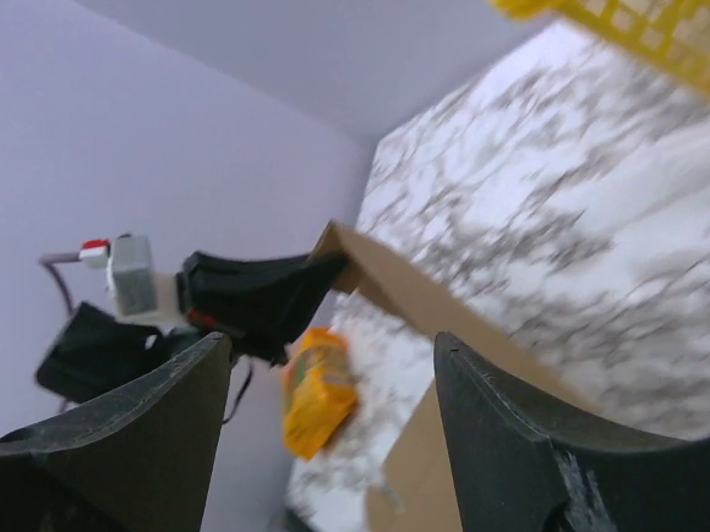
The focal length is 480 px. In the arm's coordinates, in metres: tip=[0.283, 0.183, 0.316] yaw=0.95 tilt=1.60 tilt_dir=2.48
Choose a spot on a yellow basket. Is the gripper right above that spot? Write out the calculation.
Yellow basket: pixel (681, 26)
Where the gripper would land: right of the picture
Error right in the picture ~ 0.120 m (measured in the arm's xy plane; from this camera angle, the point appears left of the landing spot)
Error up in the picture ~ 0.189 m
Picture right, in the arm's axes = (cos(yaw), sin(yaw)) = (cos(0.95), sin(0.95)) = (0.582, 0.813)
Picture up, in the arm's axes = (-sin(yaw), cos(yaw)) = (-0.813, 0.582)
Move = error right * picture right + error up * picture up = 0.120 * (0.582, 0.813) + 0.189 * (-0.813, 0.582) = (-0.084, 0.208) m
New position = tip + move = (0.283, 0.183) + (-0.084, 0.208) = (0.199, 0.391) m
Length of the move = sqrt((-0.084)**2 + 0.208**2) = 0.224 m
Lined up (within 0.02 m)? 0.224 >= 0.02, so no
